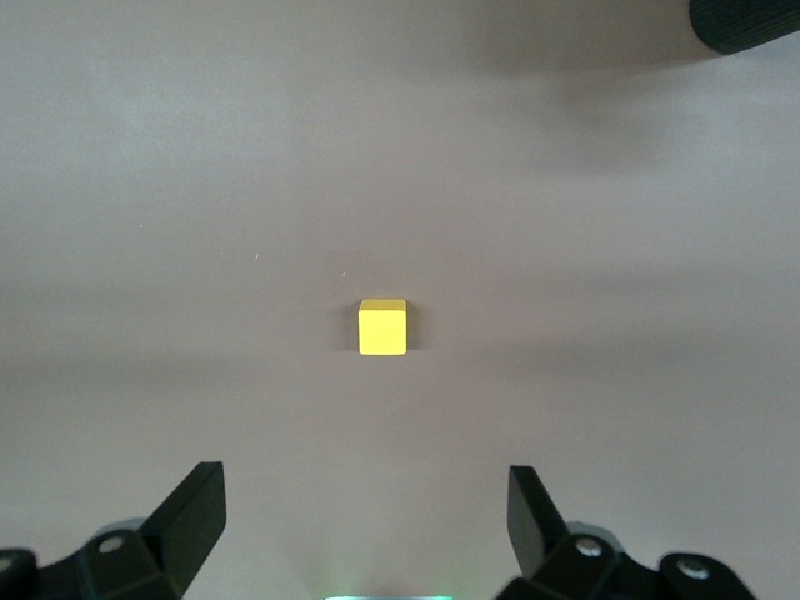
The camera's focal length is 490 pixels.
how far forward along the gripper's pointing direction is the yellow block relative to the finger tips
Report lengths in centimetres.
The remaining forward travel before the fingers are even with the yellow block is 33.9 centimeters.
